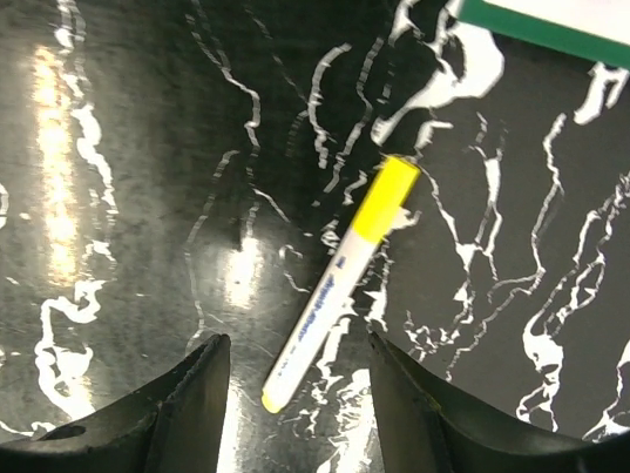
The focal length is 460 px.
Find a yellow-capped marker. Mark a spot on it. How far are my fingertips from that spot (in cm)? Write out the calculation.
Where the fingertips would meet: pixel (297, 346), depth ≈ 14.9 cm
Yellow-capped marker: pixel (390, 188), depth ≈ 16.3 cm
Ahead = object depth - fingertip depth = 16.3 - 14.9 = 1.4 cm
Right of the fingertips ≈ 3.3 cm
Down from the fingertips ≈ -5.4 cm
Straight-line distance = sqrt(ahead^2 + right^2 + down^2) = sqrt(1.4^2 + 3.3^2 + (-5.4)^2) = 6.5 cm
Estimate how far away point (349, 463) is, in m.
0.246
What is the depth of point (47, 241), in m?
0.174
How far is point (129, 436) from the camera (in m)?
0.073
